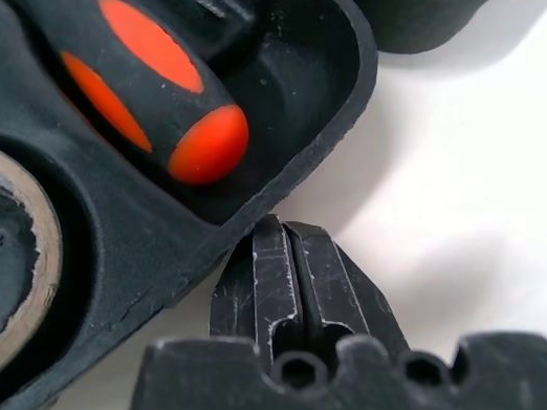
For this image, determine the depth of the screwdriver handle at column 148, row 85. Report lengths in cm. Number only. 9.4
For this image, determine the depth of point column 487, row 293. Report lengths in cm. Number only. 11.1
Roughly how far is the screwdriver handle at column 148, row 85 from point column 40, row 295 in the actual scene? Report lengths in cm. Number only. 5.1
Give me the depth of point column 541, row 29. Report lengths in cm. Number only. 14.5
Let me know the depth of point column 291, row 368. Report lengths in cm. Number only. 5.4
